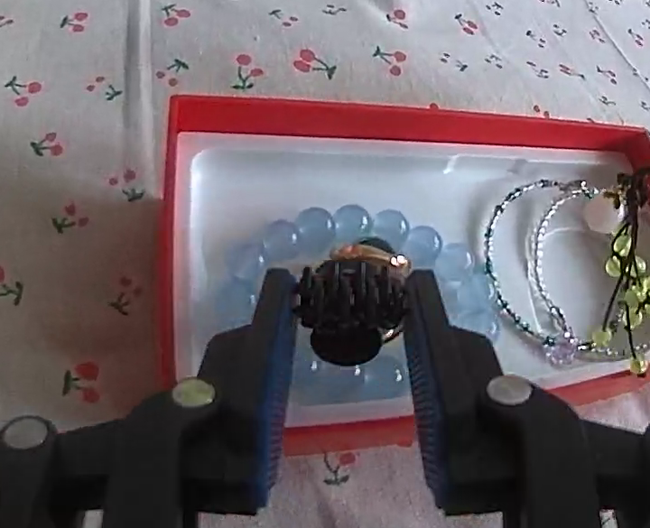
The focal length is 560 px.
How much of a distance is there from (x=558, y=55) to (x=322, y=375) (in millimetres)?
252

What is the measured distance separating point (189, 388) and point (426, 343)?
4.1cm

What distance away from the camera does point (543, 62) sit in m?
0.273

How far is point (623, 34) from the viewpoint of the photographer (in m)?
0.321

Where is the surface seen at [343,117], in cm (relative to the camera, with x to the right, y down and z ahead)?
(0.5, -4.3, 16.1)

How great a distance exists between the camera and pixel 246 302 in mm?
137

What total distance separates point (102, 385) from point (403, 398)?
86 mm

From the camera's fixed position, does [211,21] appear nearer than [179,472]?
No

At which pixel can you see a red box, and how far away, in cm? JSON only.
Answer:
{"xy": [181, 231], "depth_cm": 14.2}

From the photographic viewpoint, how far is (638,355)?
0.521 feet

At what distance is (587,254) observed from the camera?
0.590 ft

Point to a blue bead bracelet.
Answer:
[362,227]

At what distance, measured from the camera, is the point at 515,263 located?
0.563 feet

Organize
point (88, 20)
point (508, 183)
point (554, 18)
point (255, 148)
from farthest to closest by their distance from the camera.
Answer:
point (554, 18) → point (88, 20) → point (508, 183) → point (255, 148)

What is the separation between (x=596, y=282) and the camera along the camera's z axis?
0.176 metres

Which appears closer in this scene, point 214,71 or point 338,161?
point 338,161

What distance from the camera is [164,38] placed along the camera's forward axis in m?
0.210

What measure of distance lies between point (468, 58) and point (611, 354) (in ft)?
0.514

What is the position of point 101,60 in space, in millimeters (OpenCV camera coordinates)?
(-92, -79, 200)
